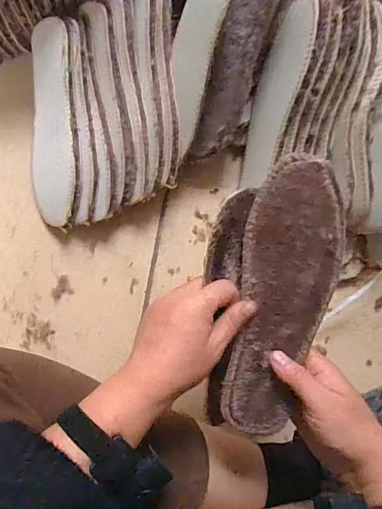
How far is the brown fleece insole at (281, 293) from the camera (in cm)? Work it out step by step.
Opposite edges: (311, 155), (255, 437)
True span ~ 25.4 cm
Span in the image = sqrt((311 - 255)**2 + (437 - 155)**2) = 288 px
Focal length ~ 420 px
Depth = focal length * true span / span in the image = 420 * 25.4 / 288 = 37.0 cm
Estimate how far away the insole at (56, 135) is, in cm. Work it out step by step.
Opposite edges: (53, 17), (53, 227)
True span ~ 26.6 cm
Span in the image = 227 - 17 = 210 px
Depth = focal length * true span / span in the image = 420 * 26.6 / 210 = 53.2 cm
